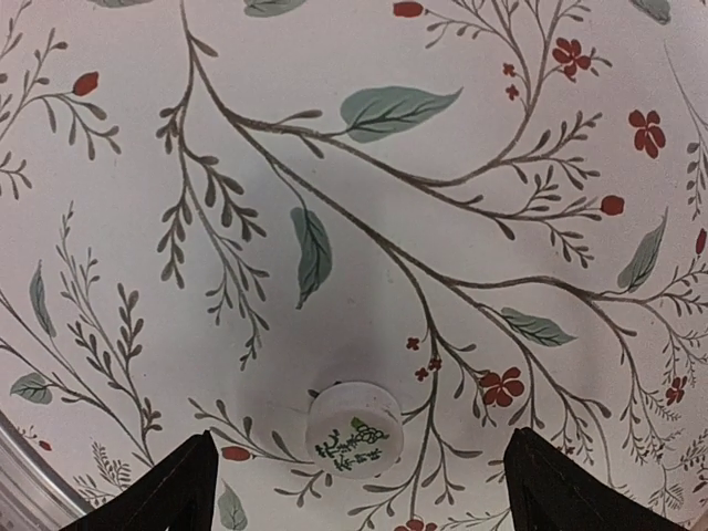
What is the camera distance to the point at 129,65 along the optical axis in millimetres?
88

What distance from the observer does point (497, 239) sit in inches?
3.89

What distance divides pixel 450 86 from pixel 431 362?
77 mm

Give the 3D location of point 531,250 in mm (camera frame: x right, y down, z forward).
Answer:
(50, -4, 99)

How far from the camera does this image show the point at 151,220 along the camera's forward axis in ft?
0.32

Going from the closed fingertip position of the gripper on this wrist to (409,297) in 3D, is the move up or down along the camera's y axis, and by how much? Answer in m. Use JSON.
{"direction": "up", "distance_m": 0.043}

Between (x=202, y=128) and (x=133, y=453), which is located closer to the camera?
(x=202, y=128)

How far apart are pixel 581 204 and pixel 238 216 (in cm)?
9.8

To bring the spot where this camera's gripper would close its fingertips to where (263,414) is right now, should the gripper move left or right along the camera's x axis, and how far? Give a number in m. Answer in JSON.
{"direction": "left", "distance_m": 0.030}

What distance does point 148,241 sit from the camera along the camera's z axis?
9.9 cm

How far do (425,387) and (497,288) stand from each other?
37 mm

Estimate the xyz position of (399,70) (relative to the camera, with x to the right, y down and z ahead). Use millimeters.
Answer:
(12, -51, 90)

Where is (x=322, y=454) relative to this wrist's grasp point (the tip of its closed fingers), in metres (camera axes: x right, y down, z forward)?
(-0.011, 0.003, 0.006)

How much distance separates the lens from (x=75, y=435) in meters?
0.12

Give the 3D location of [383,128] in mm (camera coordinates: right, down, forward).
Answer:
(7, -35, 93)

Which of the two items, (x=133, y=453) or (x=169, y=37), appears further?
(x=133, y=453)

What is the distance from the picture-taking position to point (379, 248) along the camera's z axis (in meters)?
0.10

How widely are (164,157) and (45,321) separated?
0.08 metres

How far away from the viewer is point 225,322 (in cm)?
10.4

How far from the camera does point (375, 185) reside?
96 mm

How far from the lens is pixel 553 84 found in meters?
0.09

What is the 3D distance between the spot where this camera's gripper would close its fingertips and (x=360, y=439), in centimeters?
0.5

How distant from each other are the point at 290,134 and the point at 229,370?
71 millimetres

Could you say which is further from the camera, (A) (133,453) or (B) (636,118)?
(A) (133,453)
